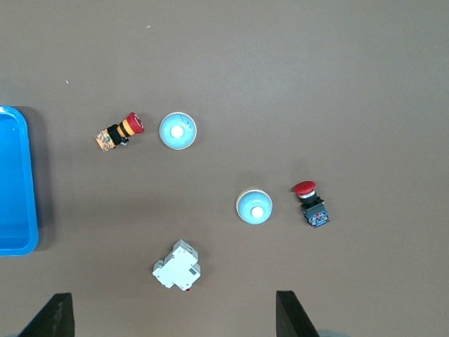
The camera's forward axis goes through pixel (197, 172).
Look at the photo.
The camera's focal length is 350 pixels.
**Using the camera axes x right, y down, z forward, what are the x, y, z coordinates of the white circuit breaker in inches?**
[-1.3, 6.8, 24.1]

